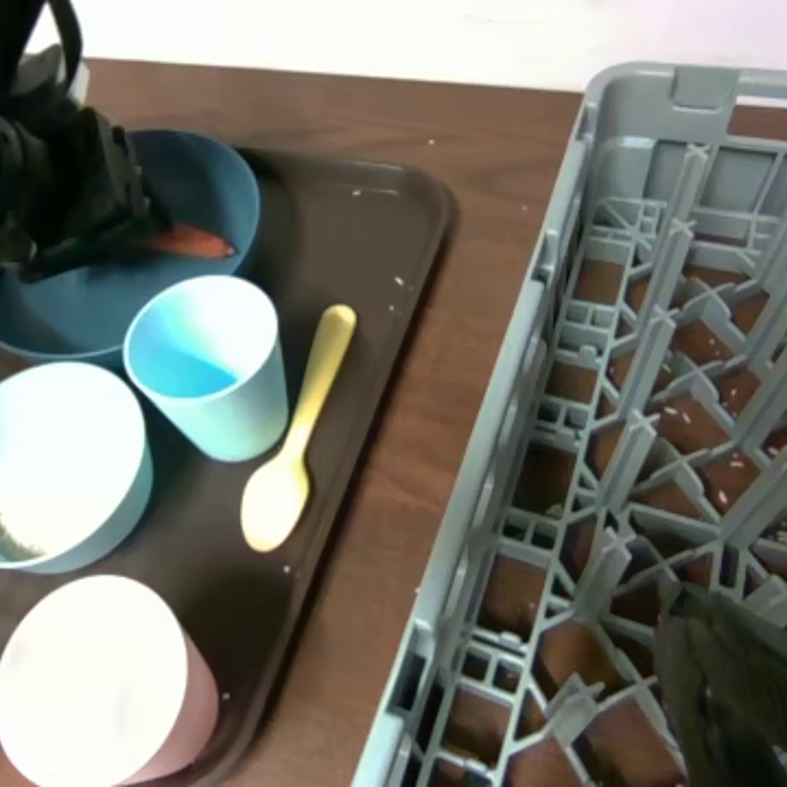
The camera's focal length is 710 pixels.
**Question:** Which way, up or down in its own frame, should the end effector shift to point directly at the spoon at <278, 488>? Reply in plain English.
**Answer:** It's down.

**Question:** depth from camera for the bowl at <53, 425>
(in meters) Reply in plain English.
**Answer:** Roughly 0.410 m.

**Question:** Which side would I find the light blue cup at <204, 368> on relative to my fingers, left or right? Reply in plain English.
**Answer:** Confirmed: left.

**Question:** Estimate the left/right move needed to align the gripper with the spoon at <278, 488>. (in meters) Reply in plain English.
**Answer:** Approximately 0.009 m left.

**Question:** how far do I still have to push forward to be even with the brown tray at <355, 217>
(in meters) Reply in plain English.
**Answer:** It's 0.424 m.

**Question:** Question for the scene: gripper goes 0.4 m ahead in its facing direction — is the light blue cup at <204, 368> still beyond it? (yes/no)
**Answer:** no

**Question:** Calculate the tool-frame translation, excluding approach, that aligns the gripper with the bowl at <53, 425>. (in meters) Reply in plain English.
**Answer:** The gripper should go 0.140 m left and 0.118 m down.

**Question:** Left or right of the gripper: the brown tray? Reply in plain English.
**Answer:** right

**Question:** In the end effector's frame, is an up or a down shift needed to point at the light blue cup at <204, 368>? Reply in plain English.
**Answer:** Go down.

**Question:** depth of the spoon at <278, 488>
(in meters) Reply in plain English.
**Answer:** Maybe 0.380 m.

